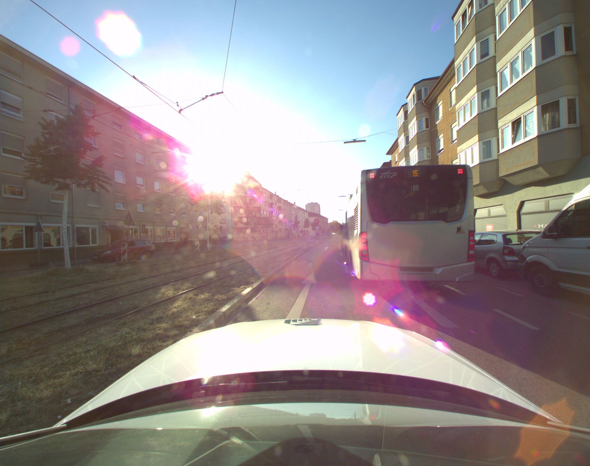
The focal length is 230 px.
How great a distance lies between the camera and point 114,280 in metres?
8.38

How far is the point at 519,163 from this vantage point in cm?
993

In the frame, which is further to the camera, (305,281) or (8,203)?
(8,203)

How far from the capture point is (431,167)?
16.5 ft

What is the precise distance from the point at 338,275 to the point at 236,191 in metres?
55.7

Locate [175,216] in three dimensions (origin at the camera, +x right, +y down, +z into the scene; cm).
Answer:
(-1632, -218, 3122)

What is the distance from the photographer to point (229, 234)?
200 feet

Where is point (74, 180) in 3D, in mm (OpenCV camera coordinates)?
(-9894, -2339, 10377)

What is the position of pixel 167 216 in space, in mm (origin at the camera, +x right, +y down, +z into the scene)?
(-16561, -2118, 29767)

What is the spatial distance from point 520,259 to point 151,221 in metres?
31.3

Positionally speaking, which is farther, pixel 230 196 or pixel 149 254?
pixel 230 196

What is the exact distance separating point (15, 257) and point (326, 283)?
21.8m

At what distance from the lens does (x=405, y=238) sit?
16.6ft

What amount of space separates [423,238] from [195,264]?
11.3m

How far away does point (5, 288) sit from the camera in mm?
7095

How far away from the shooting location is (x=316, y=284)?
6.83m

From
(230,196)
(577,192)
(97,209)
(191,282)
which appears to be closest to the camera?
(577,192)

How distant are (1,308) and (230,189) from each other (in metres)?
58.1

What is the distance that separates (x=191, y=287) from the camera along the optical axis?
673 cm

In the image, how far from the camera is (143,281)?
7998 millimetres

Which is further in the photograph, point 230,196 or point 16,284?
point 230,196

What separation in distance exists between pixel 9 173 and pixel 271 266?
64.5ft

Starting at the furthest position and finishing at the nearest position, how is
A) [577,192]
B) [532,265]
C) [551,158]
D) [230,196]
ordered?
1. [230,196]
2. [551,158]
3. [532,265]
4. [577,192]
